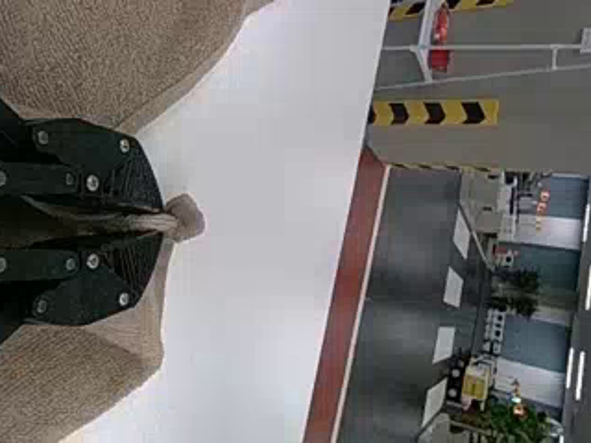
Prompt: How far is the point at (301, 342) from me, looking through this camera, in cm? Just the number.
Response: 42.7

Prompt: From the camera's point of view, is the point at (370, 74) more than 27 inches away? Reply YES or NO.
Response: NO

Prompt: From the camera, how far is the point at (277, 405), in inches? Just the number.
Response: 15.7

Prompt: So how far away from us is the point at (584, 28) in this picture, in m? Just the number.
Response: 1.810

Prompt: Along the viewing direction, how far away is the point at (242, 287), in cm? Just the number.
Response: 33.0

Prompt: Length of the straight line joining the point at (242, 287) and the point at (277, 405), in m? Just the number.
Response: 0.147

